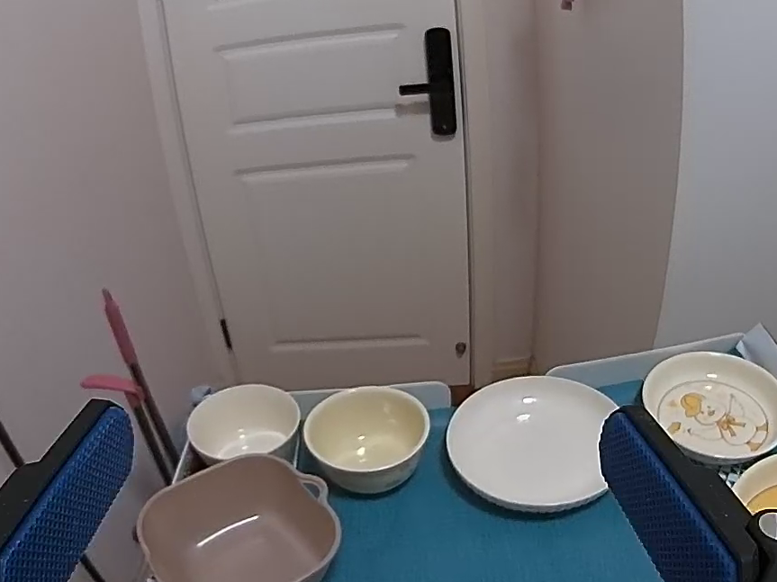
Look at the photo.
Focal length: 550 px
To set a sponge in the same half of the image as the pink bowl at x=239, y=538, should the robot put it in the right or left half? Left
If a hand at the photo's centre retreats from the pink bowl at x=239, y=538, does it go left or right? Right
